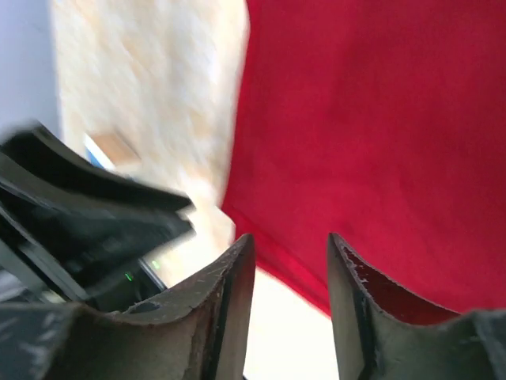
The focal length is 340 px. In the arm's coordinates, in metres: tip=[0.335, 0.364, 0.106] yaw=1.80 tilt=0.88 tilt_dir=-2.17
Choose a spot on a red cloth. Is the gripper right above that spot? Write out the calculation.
Red cloth: at (436, 134)
Where the gripper would land: (378, 198)
Error right in the picture ≈ 0.031 m
Error up in the picture ≈ 0.041 m
Picture right, in the arm's axes = (cos(yaw), sin(yaw)) = (cos(1.80), sin(1.80)) = (-0.227, 0.974)
Picture up, in the arm's axes = (-sin(yaw), cos(yaw)) = (-0.974, -0.227)
Move = error right * picture right + error up * picture up = 0.031 * (-0.227, 0.974) + 0.041 * (-0.974, -0.227) = (-0.047, 0.021) m
Target = tip + move = (0.335, 0.364) + (-0.047, 0.021) = (0.288, 0.385) m
Length of the move = sqrt((-0.047)^2 + 0.021^2) = 0.051 m
Lined up (within 0.02 m)? 0.051 >= 0.02, so no
